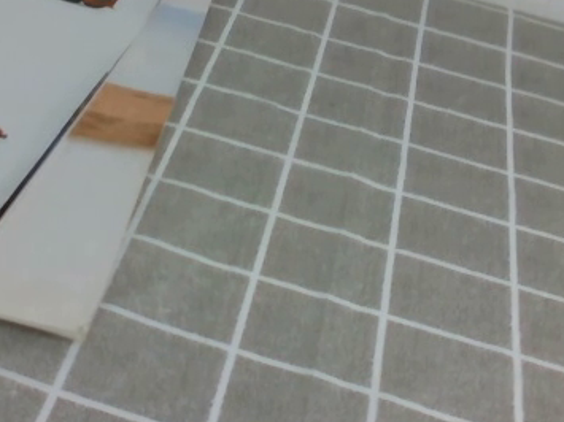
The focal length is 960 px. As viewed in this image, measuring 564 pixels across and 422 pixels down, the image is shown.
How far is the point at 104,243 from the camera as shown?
0.34 m

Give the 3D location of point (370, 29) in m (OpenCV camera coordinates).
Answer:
(0.046, -0.095, 0.513)

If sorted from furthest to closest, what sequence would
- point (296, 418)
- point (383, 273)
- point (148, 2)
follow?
point (148, 2) > point (383, 273) > point (296, 418)

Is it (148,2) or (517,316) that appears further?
(148,2)

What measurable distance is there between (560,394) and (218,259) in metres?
0.13

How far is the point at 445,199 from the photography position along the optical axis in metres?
0.42

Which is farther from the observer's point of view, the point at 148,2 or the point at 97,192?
the point at 148,2

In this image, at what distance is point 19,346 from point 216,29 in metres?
0.23

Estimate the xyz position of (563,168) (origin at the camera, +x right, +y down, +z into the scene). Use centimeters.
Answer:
(12.7, -1.9, 45.7)

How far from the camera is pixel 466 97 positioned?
483mm

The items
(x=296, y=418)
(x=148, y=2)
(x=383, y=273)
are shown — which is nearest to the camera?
(x=296, y=418)

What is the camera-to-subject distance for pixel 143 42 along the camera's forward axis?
0.45 meters

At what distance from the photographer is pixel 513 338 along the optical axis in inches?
14.21

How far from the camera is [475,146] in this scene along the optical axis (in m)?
0.45

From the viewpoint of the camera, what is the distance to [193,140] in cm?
40.1

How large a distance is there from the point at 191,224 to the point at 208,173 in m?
0.03

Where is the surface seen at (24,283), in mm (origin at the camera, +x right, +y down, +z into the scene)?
(-85, 24, 313)

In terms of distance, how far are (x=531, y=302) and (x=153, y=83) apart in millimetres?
182

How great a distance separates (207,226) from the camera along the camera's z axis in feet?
1.19

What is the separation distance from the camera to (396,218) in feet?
1.30

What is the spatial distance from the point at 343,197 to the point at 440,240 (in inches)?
1.65

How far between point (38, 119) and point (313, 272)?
0.13 m

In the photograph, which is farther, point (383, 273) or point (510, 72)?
point (510, 72)
